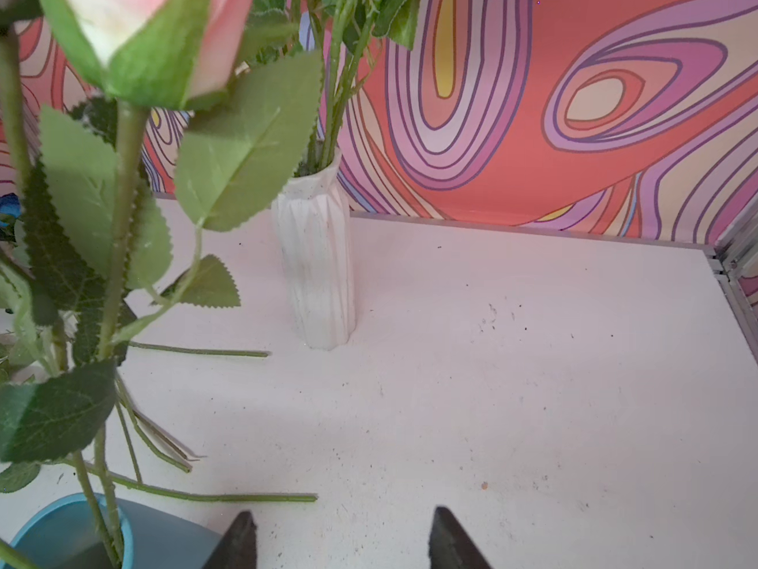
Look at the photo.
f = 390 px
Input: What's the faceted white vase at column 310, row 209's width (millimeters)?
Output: 72 millimeters
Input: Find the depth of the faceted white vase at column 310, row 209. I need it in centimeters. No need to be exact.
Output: 37 centimeters
